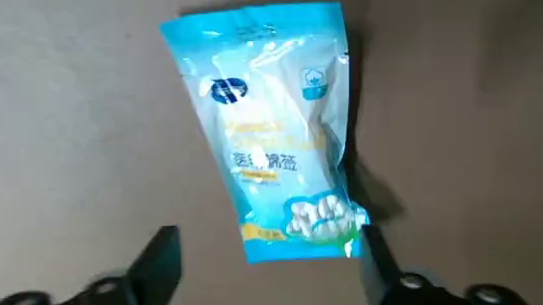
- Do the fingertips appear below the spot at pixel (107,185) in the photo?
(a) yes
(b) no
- (a)
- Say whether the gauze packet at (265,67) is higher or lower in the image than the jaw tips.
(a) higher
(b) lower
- (a)
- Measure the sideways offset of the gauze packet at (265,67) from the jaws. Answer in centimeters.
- left by 0.7 cm
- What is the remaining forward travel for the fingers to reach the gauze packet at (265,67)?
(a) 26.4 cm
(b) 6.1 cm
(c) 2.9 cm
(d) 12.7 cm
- (b)
